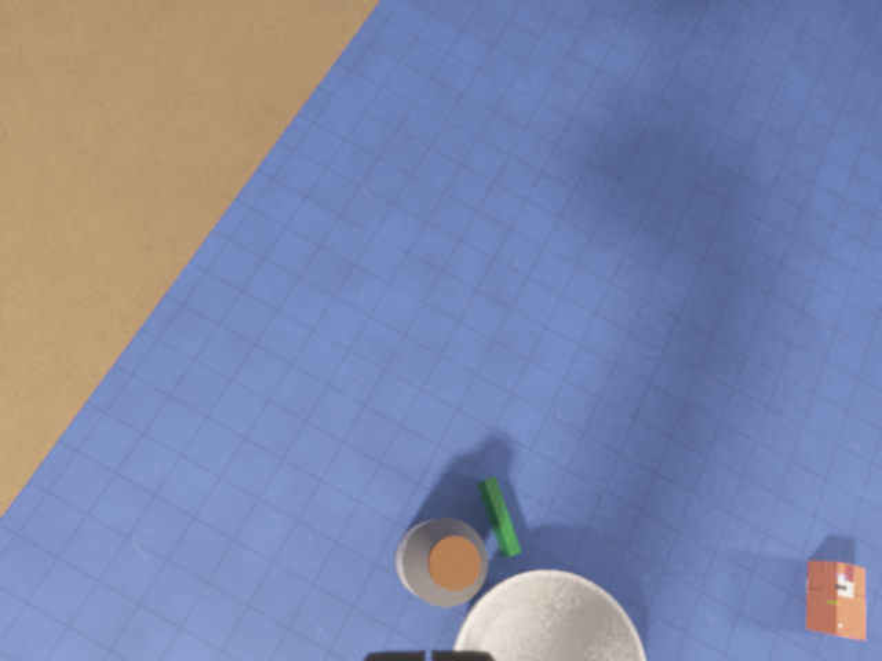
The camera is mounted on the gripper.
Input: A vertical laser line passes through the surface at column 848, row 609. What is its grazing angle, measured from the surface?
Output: 90°
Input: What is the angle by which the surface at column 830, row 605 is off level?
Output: 89°
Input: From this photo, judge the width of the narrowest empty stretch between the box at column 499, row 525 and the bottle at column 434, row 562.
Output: 2.6 centimeters
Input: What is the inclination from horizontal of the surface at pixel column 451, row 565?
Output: 0°
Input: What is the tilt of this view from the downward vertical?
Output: 19°
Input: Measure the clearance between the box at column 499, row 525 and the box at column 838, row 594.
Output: 23.9 centimeters
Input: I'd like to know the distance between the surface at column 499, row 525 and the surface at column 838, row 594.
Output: 25.9 centimeters
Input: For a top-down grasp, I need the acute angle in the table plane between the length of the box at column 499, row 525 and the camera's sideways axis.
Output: 72°
